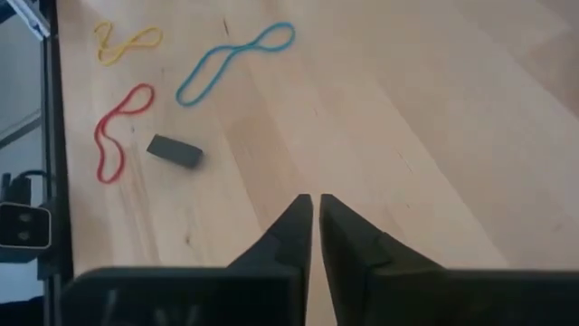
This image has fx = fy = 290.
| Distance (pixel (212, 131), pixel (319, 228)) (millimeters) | 140 |
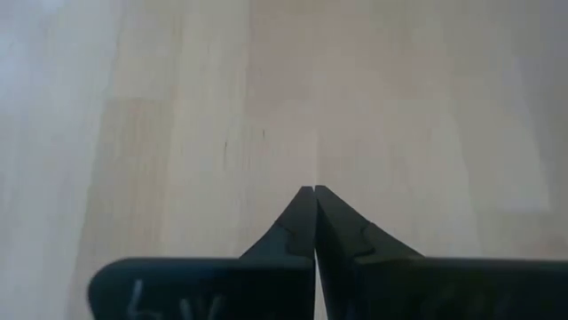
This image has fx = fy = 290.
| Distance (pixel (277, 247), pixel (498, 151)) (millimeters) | 177 |
